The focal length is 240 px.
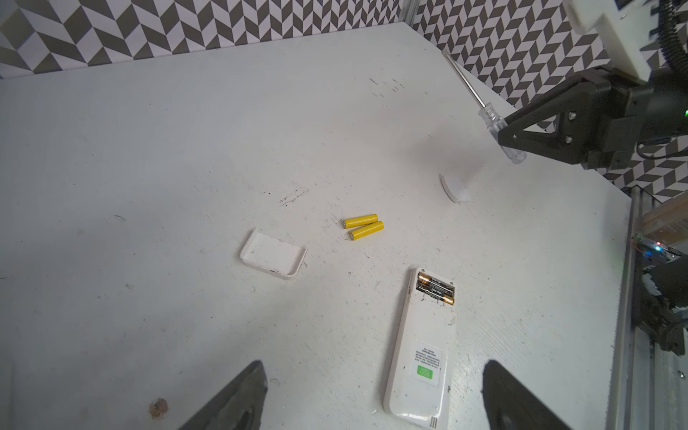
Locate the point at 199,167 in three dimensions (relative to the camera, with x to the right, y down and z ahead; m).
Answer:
(-0.197, -0.072, 0.276)

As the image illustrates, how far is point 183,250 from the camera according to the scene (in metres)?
0.228

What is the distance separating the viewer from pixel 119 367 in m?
0.177

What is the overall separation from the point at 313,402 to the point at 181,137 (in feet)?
1.026

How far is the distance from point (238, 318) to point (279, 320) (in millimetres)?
34

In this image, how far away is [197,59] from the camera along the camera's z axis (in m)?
0.369

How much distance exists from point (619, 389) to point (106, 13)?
2.468 feet

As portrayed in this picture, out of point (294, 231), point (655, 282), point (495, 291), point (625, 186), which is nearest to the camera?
point (294, 231)

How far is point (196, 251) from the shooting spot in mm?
230

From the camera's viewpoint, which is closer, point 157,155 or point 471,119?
point 157,155

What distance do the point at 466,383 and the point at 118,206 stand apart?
1.231 feet

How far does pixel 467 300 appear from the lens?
28.7 cm

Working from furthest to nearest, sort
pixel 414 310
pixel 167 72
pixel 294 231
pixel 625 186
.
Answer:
pixel 625 186
pixel 167 72
pixel 294 231
pixel 414 310

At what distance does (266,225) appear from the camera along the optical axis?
263 millimetres

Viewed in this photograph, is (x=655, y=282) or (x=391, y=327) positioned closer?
(x=391, y=327)

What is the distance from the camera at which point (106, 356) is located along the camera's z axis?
0.178m

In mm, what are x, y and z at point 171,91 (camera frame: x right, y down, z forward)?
(-266, -180, 322)

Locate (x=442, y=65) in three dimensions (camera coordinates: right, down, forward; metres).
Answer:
(0.178, -0.395, 0.601)

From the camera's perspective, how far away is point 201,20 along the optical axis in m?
0.370

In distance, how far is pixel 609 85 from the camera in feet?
0.675

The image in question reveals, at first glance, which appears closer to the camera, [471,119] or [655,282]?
[655,282]

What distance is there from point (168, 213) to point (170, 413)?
16.6 centimetres

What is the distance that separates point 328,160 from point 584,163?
0.928ft
